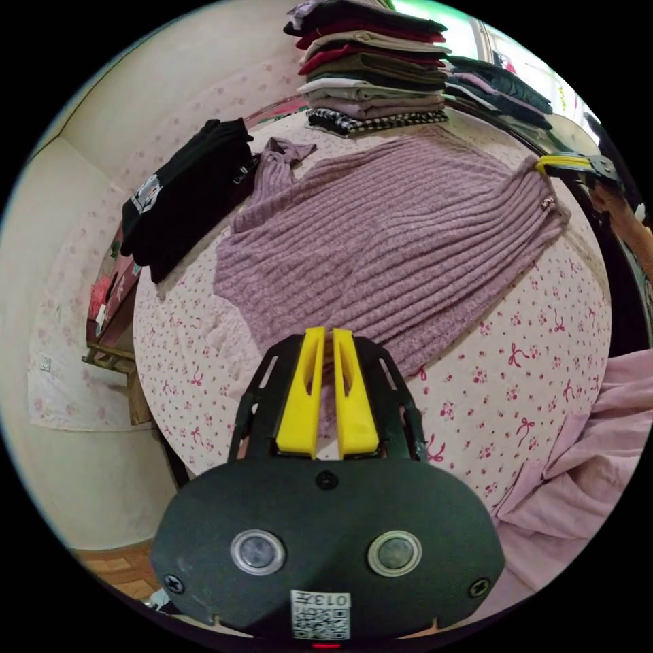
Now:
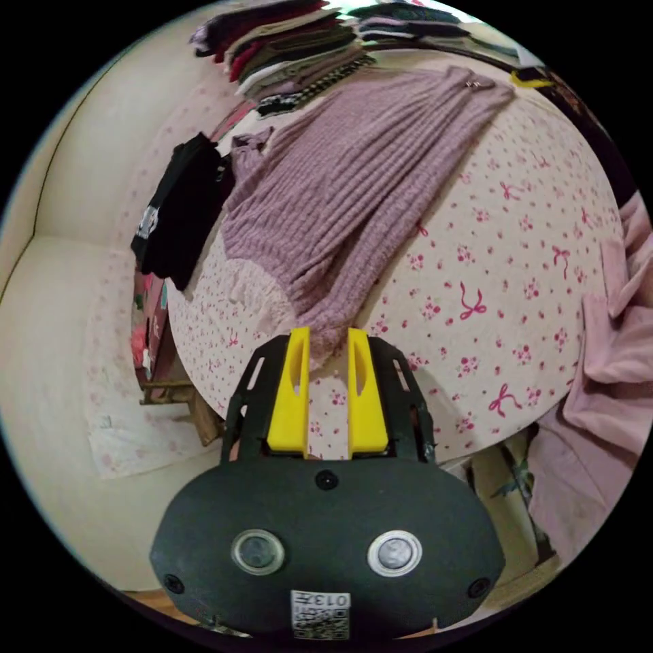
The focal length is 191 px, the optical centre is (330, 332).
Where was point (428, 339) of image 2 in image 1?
hidden
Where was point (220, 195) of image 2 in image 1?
[232, 197]
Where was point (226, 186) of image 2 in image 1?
[242, 191]
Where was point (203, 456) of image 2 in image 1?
[129, 433]
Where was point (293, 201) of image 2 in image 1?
[307, 266]
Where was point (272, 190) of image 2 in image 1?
[288, 232]
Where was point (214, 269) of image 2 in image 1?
[196, 284]
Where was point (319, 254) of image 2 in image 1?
hidden
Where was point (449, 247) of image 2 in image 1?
[438, 399]
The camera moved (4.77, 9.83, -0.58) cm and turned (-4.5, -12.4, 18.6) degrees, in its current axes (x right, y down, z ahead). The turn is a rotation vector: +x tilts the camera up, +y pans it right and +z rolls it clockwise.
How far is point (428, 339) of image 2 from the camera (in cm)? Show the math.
Same point in image 1: hidden, so can't triangulate
Estimated depth ≈ 16.9 cm
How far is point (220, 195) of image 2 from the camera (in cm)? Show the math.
Same point in image 1: (232, 197)
Lens distortion: too large to triangulate
Estimated depth ≈ 37.1 cm
